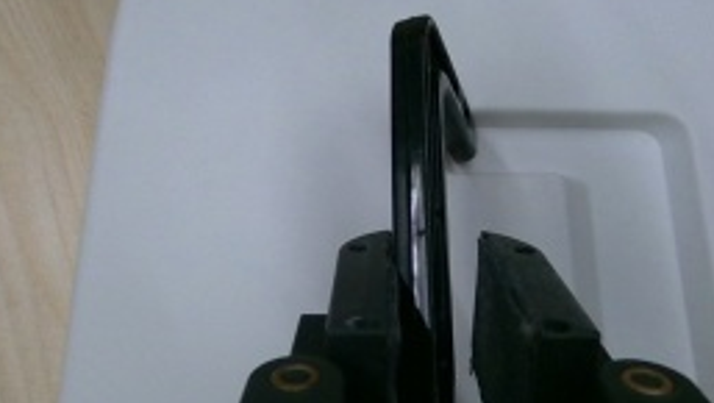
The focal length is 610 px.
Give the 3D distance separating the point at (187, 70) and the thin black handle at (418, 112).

~0.081 meters

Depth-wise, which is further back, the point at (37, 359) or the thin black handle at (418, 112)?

The point at (37, 359), by depth.

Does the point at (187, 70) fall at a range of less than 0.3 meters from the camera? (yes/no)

yes

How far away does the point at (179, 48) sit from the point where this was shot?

Looks like 0.151 meters.

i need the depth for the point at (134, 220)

Approximately 0.136 meters.

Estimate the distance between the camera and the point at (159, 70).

It's roughly 0.149 meters from the lens.

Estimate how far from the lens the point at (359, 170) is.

Maybe 0.140 meters.

